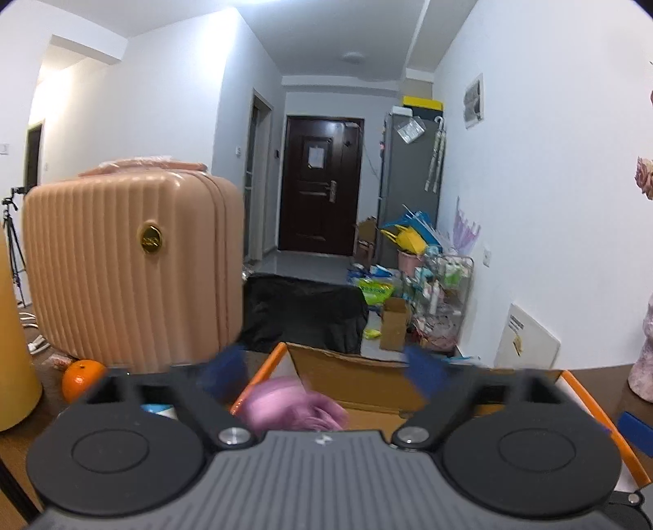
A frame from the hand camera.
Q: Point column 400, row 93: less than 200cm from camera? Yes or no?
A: No
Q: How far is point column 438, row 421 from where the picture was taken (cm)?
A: 6.4cm
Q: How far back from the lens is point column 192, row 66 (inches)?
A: 81.9in
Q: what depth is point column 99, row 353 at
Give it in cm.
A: 27.6cm
